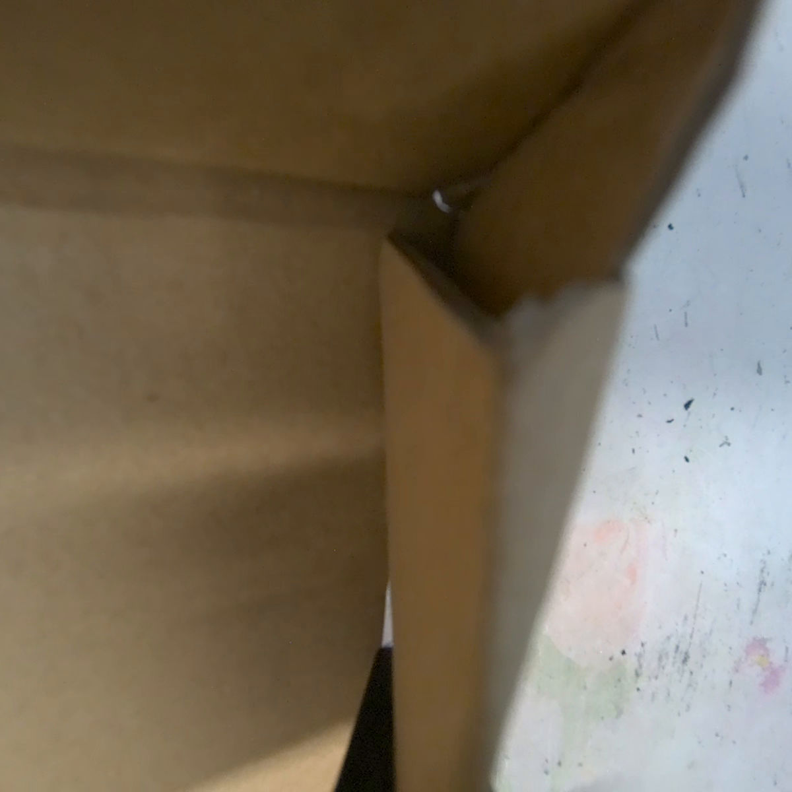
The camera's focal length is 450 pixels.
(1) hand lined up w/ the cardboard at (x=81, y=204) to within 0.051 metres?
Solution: nope
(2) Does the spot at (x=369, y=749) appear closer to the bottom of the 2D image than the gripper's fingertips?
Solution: yep
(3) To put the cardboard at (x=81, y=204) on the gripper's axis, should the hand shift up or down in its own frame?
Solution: up
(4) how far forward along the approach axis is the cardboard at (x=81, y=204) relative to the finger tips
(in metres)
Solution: ~0.020 metres
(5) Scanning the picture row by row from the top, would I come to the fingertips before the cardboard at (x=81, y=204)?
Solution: nope
